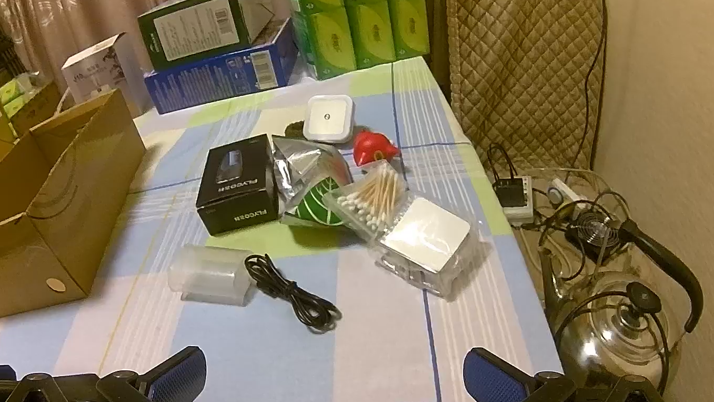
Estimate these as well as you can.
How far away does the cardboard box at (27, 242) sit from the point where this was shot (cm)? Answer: about 31.6 cm
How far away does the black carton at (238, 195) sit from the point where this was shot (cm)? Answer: about 39.5 cm
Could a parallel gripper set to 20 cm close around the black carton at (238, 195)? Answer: yes
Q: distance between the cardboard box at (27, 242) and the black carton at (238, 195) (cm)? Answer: about 23.8 cm
